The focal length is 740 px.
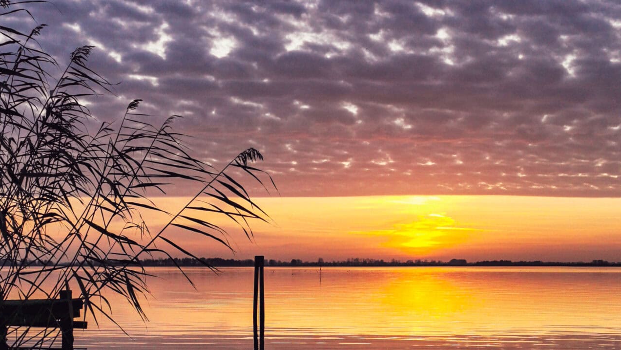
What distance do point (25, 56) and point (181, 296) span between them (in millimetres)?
65839

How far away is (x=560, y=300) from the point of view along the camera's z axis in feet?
210

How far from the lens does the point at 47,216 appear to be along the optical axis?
798cm

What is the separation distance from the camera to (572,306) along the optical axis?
183 ft

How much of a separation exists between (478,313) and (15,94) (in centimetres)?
4487

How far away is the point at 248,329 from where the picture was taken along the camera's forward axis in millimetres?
38223

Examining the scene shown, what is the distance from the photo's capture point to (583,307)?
55220mm

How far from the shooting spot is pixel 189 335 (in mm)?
34448

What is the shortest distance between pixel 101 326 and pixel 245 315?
37.4ft

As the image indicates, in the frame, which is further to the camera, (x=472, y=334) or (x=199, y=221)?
(x=472, y=334)

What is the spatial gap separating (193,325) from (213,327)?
1225 millimetres

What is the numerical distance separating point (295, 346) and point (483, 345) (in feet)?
25.1

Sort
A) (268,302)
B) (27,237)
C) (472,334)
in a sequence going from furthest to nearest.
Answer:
(268,302), (472,334), (27,237)

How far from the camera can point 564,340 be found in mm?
31895

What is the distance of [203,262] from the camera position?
8.09 m

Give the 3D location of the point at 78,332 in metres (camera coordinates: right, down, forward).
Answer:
(-10.60, 7.18, 33.89)

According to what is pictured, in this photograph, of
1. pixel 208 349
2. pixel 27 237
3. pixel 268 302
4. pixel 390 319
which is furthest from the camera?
pixel 268 302

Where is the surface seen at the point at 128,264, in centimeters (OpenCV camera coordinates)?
(-191, 94, 779)

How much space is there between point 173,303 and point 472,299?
26.5 m

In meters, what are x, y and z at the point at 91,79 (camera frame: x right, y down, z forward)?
(-2.47, -1.08, 8.29)

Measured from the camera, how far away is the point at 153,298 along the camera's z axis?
223ft

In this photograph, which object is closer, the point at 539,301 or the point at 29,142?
the point at 29,142

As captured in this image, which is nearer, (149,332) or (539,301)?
(149,332)
